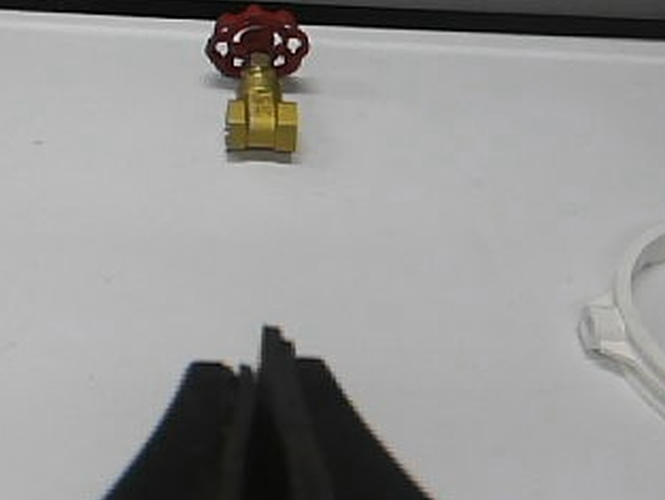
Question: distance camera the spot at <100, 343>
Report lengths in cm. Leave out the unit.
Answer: 40.6

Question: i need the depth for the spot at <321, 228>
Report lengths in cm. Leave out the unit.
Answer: 47.1

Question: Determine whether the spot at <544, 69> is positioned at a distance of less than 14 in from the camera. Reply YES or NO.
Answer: NO

